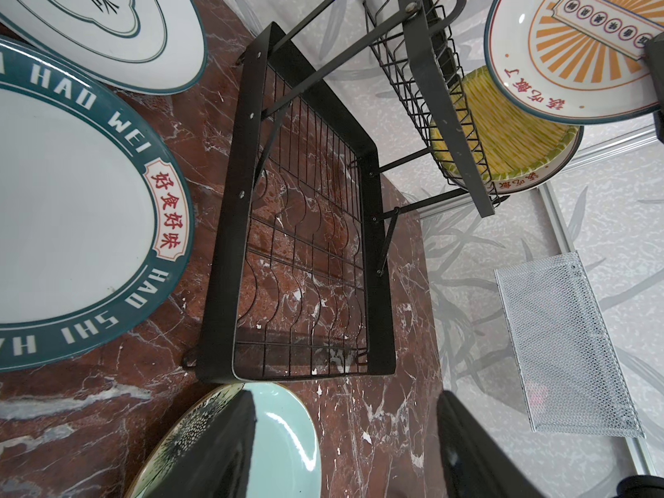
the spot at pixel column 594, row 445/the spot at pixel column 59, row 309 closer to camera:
the spot at pixel column 59, row 309
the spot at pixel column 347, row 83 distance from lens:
56.6 cm
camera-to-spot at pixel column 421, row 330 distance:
71.5 cm
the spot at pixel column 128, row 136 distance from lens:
24.9 cm
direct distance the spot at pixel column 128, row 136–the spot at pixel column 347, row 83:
44.0 cm
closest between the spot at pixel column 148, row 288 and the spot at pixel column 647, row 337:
the spot at pixel column 148, row 288
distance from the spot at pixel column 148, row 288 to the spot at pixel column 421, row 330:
63.7 cm
